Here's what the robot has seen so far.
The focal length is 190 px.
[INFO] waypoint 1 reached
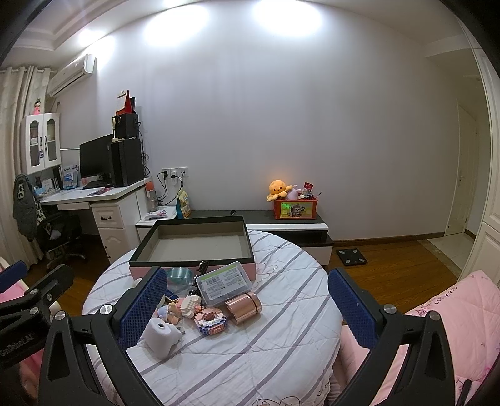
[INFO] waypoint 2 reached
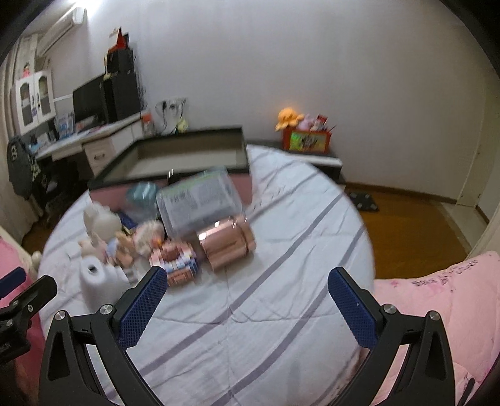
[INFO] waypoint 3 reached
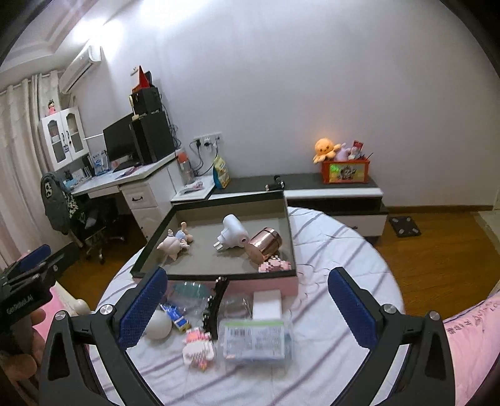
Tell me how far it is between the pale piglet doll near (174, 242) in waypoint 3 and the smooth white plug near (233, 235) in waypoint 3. Roughly 0.13 m
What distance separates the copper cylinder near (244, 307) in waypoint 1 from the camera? Roughly 0.29 m
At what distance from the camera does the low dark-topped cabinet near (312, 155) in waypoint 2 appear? Roughly 1.20 m
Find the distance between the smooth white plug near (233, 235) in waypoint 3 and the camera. Roughly 0.35 m
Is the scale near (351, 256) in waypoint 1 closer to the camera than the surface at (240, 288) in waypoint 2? No
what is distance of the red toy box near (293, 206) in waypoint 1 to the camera Roughly 1.44 m
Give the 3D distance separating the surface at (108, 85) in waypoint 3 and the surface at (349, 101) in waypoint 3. Roughly 2.23 m
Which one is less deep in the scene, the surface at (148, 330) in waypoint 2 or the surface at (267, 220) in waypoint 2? The surface at (148, 330) in waypoint 2
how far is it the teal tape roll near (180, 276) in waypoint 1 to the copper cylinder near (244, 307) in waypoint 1 Roughly 0.14 m
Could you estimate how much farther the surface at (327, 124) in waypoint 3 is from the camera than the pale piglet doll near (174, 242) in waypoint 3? Roughly 0.81 m
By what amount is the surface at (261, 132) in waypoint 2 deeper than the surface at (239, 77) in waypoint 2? Roughly 0.27 m
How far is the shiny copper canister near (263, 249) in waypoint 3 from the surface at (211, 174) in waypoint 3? Roughly 1.37 m
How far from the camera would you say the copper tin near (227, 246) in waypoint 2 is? Roughly 0.19 m
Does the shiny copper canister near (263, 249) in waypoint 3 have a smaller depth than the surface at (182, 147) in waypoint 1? Yes
